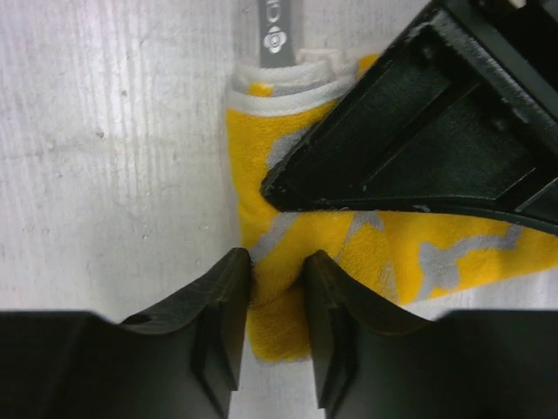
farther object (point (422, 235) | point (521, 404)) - Point (422, 235)
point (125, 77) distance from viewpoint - 0.146 metres
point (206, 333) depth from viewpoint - 0.058 metres
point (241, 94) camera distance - 0.132 metres
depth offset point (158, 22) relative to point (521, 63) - 0.059 metres
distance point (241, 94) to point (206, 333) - 0.099 metres
